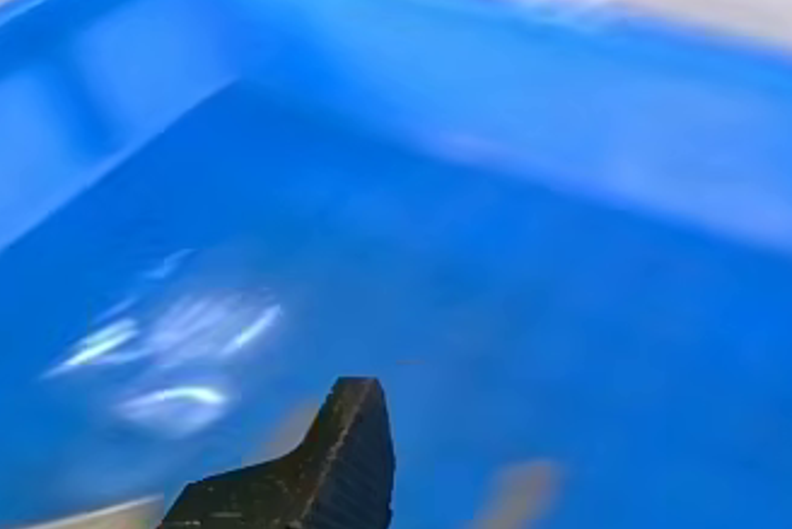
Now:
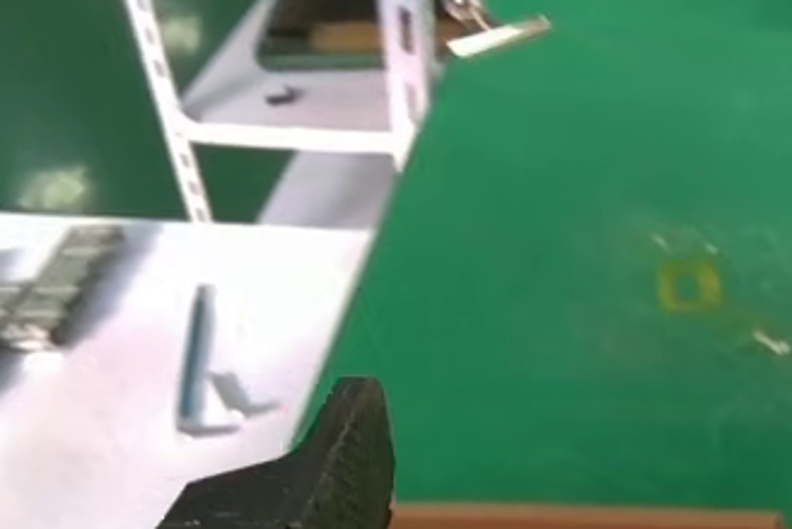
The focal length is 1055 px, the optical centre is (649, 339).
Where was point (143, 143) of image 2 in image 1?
hidden
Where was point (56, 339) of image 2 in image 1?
hidden
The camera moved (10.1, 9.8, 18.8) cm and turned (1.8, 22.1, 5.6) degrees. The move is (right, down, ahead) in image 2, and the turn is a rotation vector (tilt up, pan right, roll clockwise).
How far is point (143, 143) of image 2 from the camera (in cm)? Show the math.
Match in image 1: hidden, so can't triangulate
Depth: about 193.6 cm
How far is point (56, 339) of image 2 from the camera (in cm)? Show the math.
Match in image 1: hidden, so can't triangulate
Depth: about 63.5 cm
